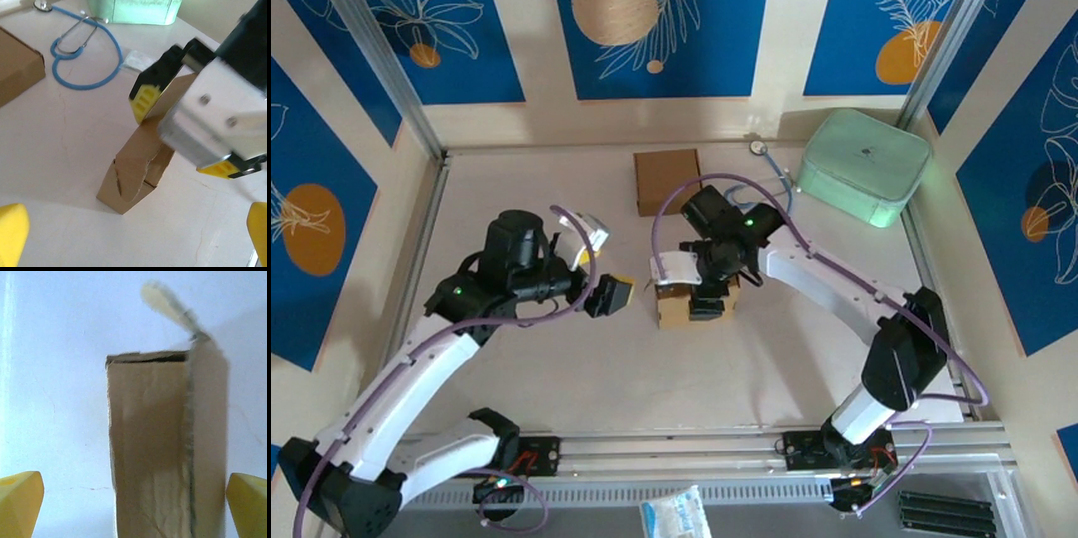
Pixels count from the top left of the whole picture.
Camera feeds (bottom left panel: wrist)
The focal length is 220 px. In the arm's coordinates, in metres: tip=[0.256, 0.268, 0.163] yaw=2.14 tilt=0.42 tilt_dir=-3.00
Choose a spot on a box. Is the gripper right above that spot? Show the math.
Box: at (156, 449)
Where the gripper would land: (136, 482)
Gap right in the image ~ 0.009 m
Gap up in the image ~ 0.016 m
Image right, in the arm's axes = (cos(yaw), sin(yaw)) = (cos(2.14), sin(2.14)) = (-0.539, 0.842)
Image up, in the arm's axes = (-sin(yaw), cos(yaw)) = (-0.842, -0.539)
Move = gap right * image right + gap up * image up = 0.009 * (-0.539, 0.842) + 0.016 * (-0.842, -0.539) = (-0.018, -0.001) m
Target = tip + move = (0.256, 0.268) + (-0.018, -0.001) = (0.238, 0.267) m
Length of the move = sqrt((-0.018)**2 + (-0.001)**2) = 0.018 m
Lined up (within 0.02 m)? 0.018 < 0.02, so yes
